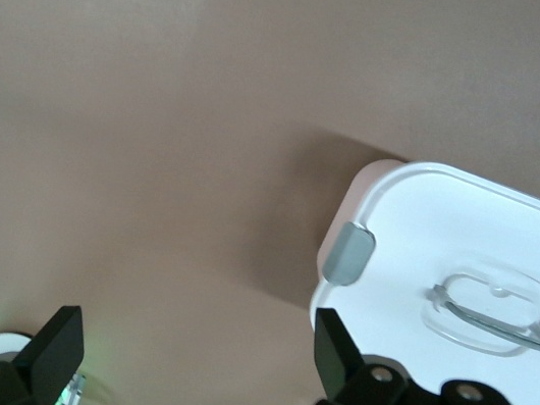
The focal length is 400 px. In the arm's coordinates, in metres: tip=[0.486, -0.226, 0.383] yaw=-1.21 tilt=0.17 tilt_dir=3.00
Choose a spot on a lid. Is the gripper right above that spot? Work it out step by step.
Lid: at (434, 279)
Spot straight below the gripper: (238, 157)
Error right in the image ≈ 0.205 m
Error up in the image ≈ -0.098 m
Image right, in the arm's axes = (cos(yaw), sin(yaw)) = (cos(-1.21), sin(-1.21)) = (0.353, -0.936)
Image up, in the arm's axes = (-sin(yaw), cos(yaw)) = (0.936, 0.353)
Move = error right × image right + error up × image up = 0.205 × (0.353, -0.936) + (-0.098) × (0.936, 0.353) = (-0.019, -0.226) m
Target = tip + move = (0.486, -0.226) + (-0.019, -0.226) = (0.467, -0.452) m
Distance to move = √((-0.019)² + (-0.226)²) = 0.227 m
Lined up (within 0.02 m)? 0.227 ≥ 0.02, so no
